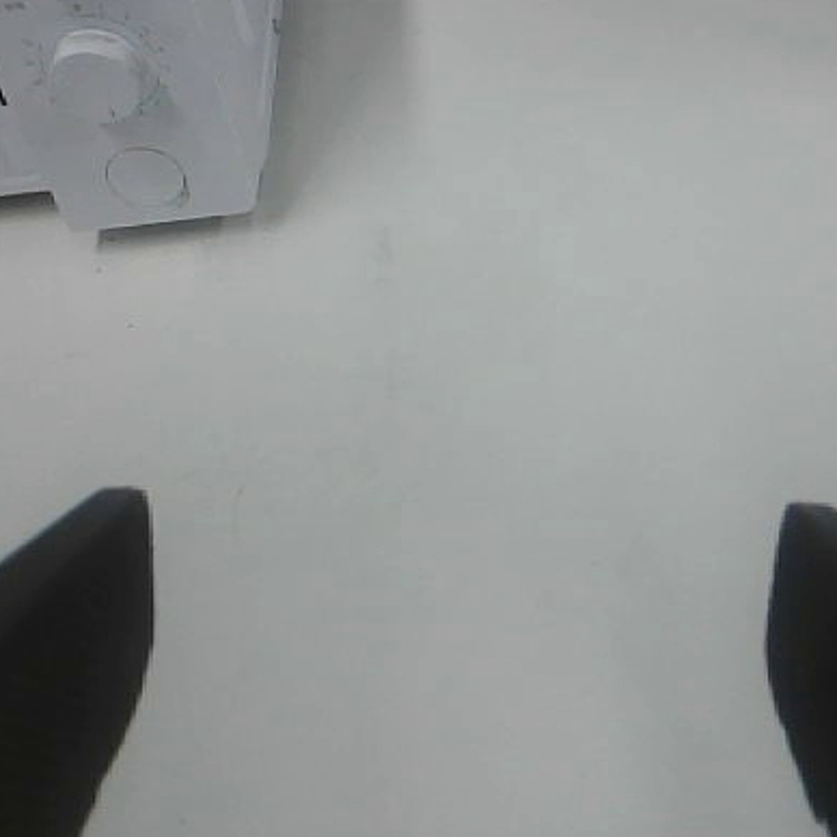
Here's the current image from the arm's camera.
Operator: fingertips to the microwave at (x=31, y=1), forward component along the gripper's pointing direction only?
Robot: 35 cm.
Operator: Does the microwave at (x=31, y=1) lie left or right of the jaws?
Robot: Left.
